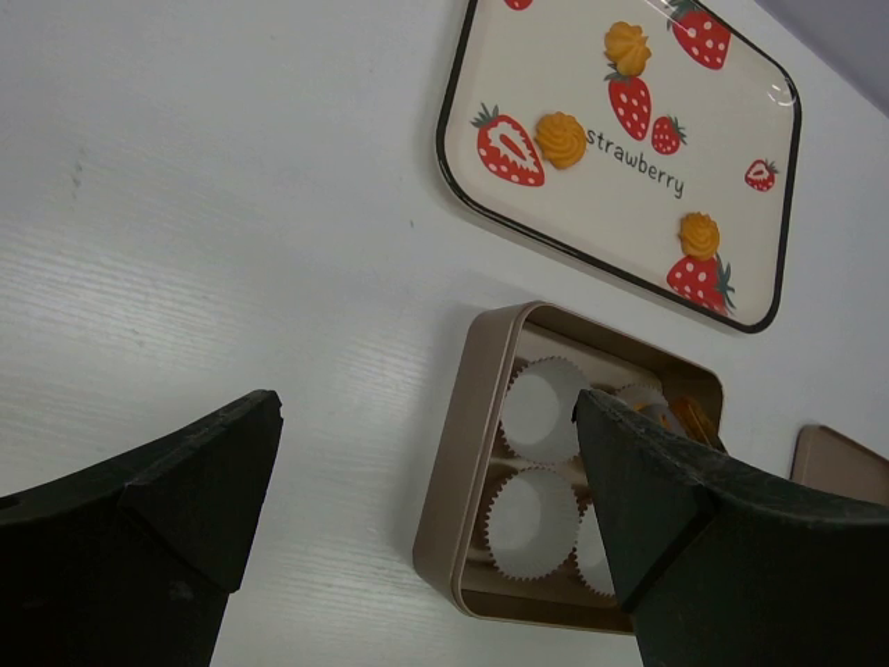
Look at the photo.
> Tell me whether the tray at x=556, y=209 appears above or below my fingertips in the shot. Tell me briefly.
In the shot, the tray at x=556, y=209 is above the fingertips.
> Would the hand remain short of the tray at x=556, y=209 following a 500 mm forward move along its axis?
Nope
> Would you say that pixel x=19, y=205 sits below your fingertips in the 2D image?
Nope.
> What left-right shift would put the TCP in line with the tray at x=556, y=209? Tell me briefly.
Roughly 86 mm to the right.
